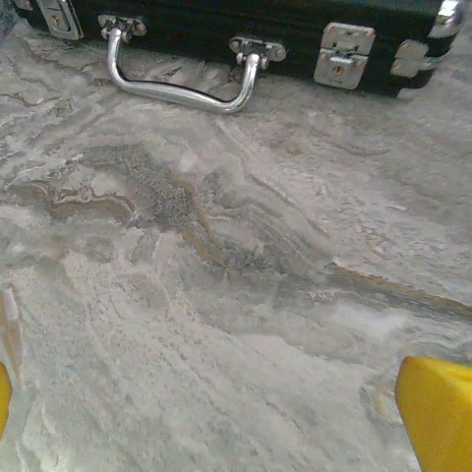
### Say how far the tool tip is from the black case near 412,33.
20.7cm

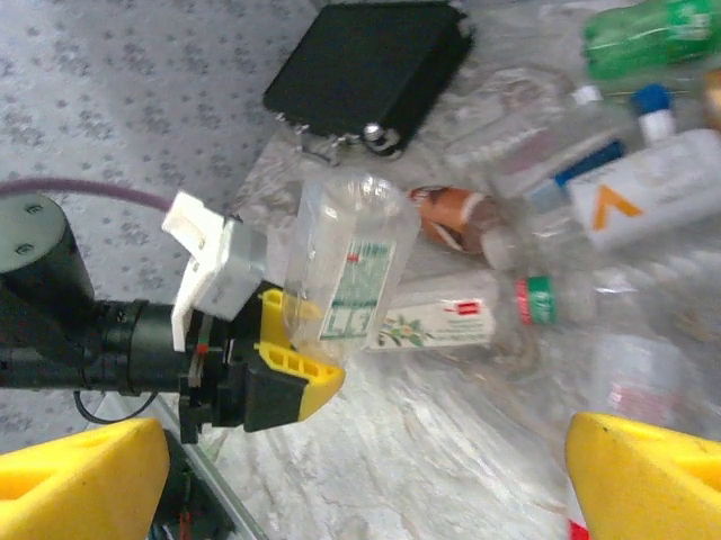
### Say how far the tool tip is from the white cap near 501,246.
33.2cm

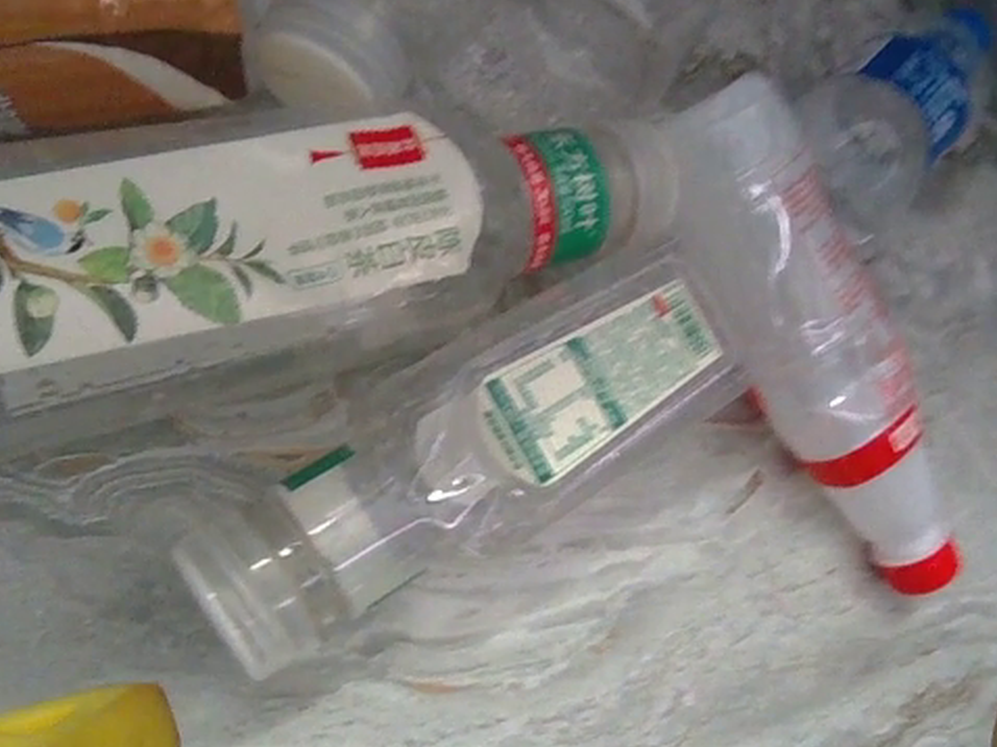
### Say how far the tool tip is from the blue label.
31.2cm

